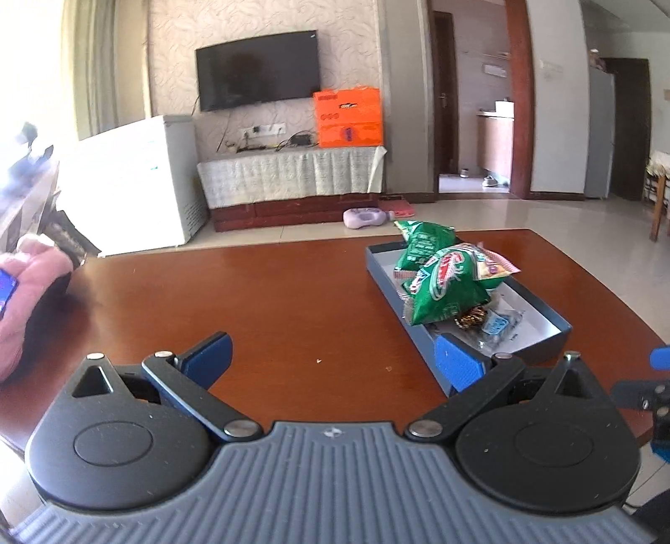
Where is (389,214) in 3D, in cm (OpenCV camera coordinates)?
(36.0, -32.8, 205.3)

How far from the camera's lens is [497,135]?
2.984 metres

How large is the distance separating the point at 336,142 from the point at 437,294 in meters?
1.794

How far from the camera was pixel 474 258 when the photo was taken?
0.310 meters

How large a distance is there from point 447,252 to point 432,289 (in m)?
0.057

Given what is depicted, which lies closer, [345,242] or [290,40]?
[345,242]

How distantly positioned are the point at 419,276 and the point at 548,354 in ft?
0.608

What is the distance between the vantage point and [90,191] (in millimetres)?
1667

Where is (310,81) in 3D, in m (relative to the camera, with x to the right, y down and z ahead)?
(-0.178, -1.331, 2.016)

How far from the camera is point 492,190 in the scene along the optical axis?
2.878m

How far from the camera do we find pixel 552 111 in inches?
85.01

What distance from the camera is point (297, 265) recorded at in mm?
578

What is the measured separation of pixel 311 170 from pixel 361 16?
1336 millimetres

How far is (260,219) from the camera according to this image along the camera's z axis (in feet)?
6.948

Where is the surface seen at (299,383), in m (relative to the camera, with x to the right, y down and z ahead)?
(-0.039, 0.131, 0.324)

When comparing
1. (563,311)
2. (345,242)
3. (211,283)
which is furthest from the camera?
(345,242)

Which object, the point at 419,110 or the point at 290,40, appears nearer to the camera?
the point at 290,40

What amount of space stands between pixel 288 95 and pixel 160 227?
130.8 centimetres

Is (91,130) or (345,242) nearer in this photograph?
(345,242)

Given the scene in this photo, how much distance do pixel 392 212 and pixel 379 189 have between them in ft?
0.594

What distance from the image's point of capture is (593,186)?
2515 mm

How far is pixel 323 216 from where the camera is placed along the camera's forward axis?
212.6 cm

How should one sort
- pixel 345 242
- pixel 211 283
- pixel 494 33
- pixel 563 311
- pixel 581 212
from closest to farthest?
pixel 563 311, pixel 211 283, pixel 345 242, pixel 581 212, pixel 494 33
